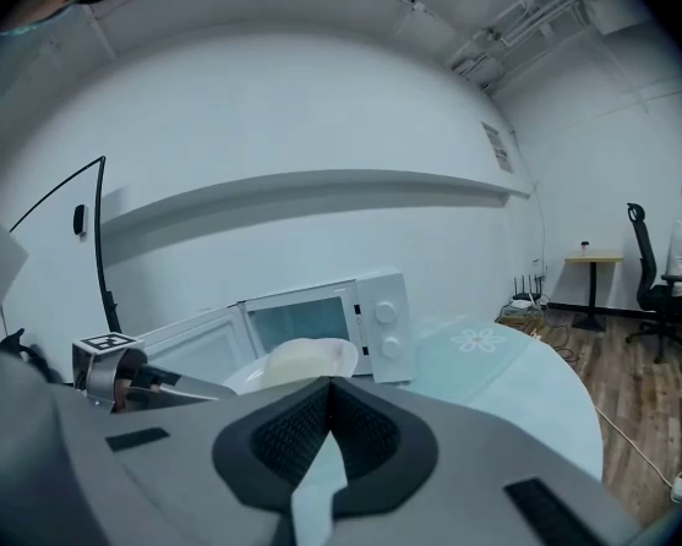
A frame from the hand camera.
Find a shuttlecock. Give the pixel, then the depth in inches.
shuttlecock not visible
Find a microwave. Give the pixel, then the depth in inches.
x=353, y=316, 16.6 inches
